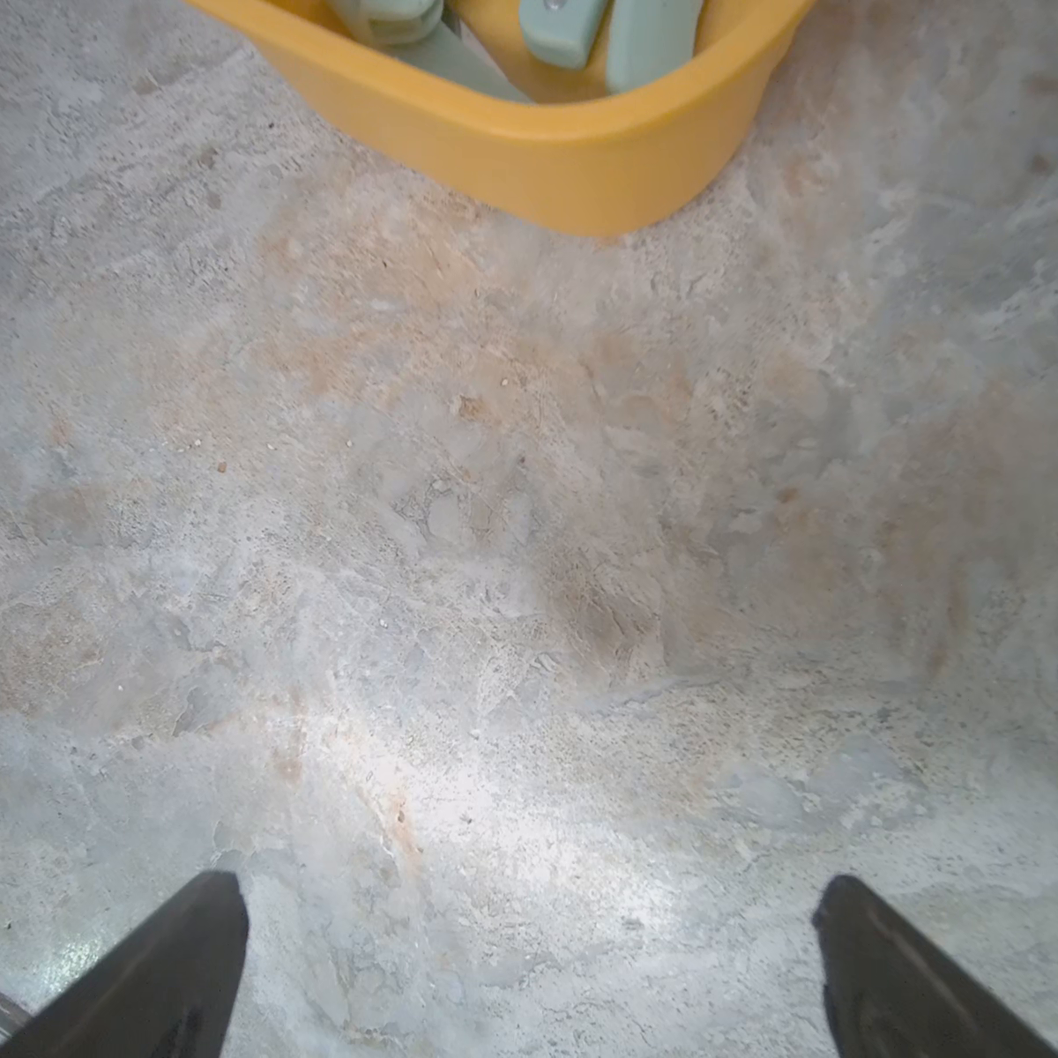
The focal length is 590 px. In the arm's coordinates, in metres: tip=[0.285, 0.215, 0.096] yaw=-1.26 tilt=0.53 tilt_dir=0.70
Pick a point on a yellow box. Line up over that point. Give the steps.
Yellow box: pixel (586, 163)
Where the gripper would land: (588, 744)
Gap right in the image ≈ 0.006 m
Gap up in the image ≈ 0.125 m
Image right, in the arm's axes = (cos(yaw), sin(yaw)) = (cos(-1.26), sin(-1.26)) = (0.306, -0.952)
Image up, in the arm's axes = (-sin(yaw), cos(yaw)) = (0.952, 0.306)
Move = gap right * image right + gap up * image up = 0.006 * (0.306, -0.952) + 0.125 * (0.952, 0.306) = (0.121, 0.033) m
Goal = tip + move = (0.285, 0.215) + (0.121, 0.033) = (0.406, 0.248) m
Distance to move = sqrt(0.121^2 + 0.033^2) = 0.125 m
Already lined up (within 0.02 m)? 0.125 >= 0.02, so no
